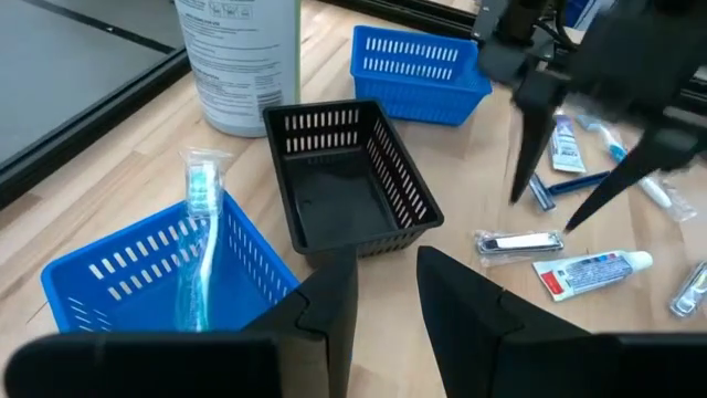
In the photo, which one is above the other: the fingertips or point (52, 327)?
the fingertips
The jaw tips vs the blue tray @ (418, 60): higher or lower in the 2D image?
lower
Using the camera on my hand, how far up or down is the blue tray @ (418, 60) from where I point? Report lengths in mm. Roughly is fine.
71 up
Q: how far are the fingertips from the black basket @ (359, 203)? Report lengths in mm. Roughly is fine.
221
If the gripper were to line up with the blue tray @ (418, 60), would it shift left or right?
right
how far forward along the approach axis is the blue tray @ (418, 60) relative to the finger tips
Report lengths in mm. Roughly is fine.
408
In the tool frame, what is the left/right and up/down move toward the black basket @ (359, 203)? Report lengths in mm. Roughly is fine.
8 left, 58 down
